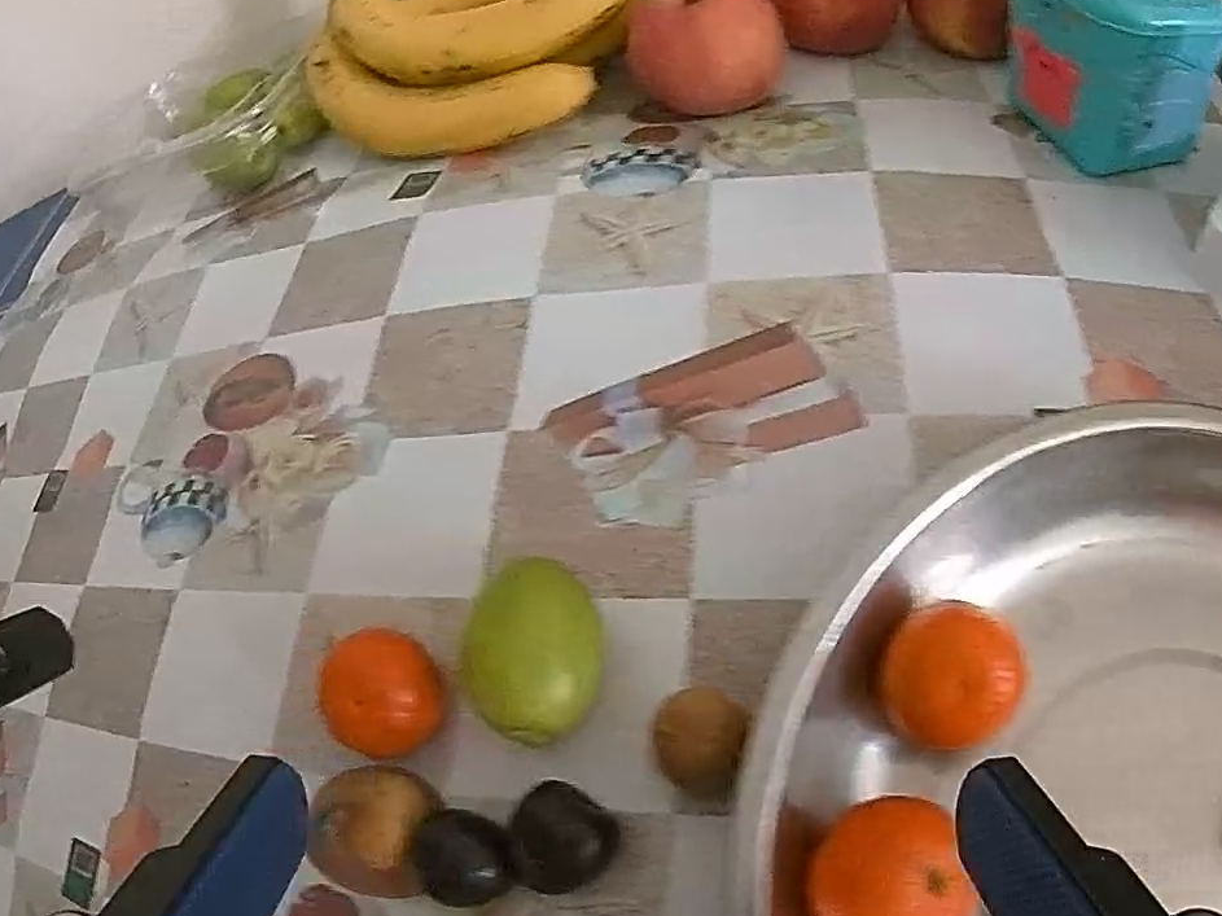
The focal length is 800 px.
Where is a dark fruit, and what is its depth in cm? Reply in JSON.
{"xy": [561, 833], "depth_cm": 18.5}
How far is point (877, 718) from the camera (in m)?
0.192
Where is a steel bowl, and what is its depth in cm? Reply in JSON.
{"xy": [1165, 552], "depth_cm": 19.5}
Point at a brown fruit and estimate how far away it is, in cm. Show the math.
Location: (697, 727)
Edge pixels: (683, 790), (711, 686)
Size in pixels = √((711 − 683)² + (790 − 686)²) = 108 px
Real size ≈ 2.7 cm
Depth = focal length × real size / size in pixels = 800 × 2.7 / 108 = 20.0 cm
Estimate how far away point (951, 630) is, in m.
0.176
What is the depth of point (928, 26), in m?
0.318
